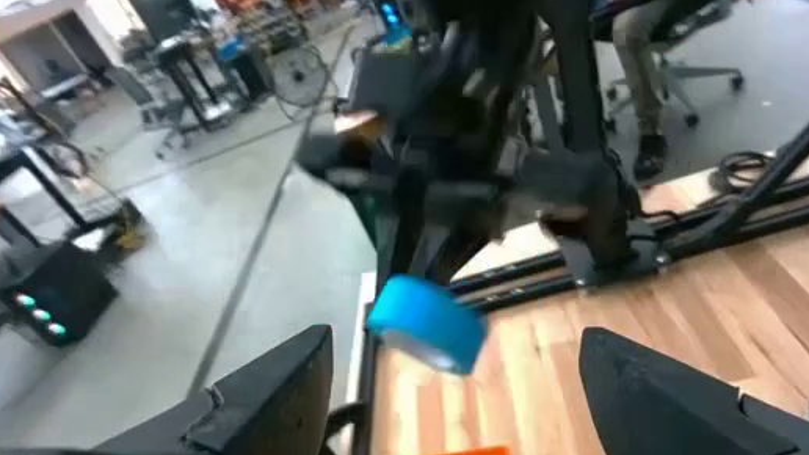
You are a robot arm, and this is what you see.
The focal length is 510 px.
**Follow the gripper's pointing line: does it get within 0.04 m of the blue tape roll at (424, 323)?**
no

**How far to go forward till I'm level with the blue tape roll at (424, 323) (metres)? A rough figure will do. Leave out the unit.**
0.13

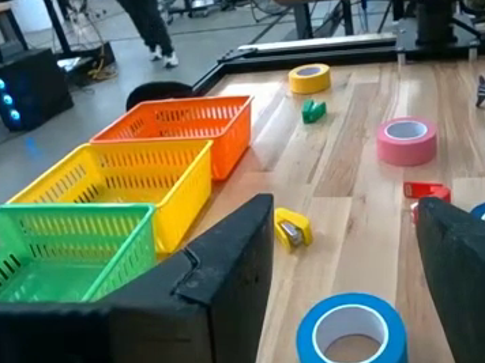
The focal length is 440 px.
**Follow the gripper's pointing line: does it get within 0.05 m of the pink roll at (408, 133)?**
no

**How far to go forward till I'm level with the pink roll at (408, 133) (metres)? A rough figure will do. Leave out the unit.**
0.34

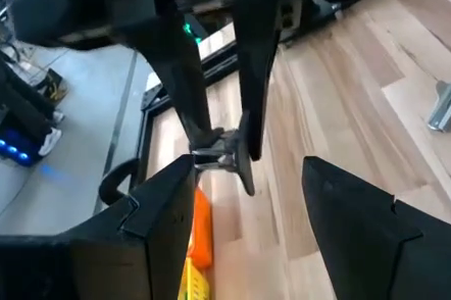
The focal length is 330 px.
**How far to go forward till I'm level with the orange basket at (199, 252) (metres)? A rough figure will do. Leave out the unit.**
0.22

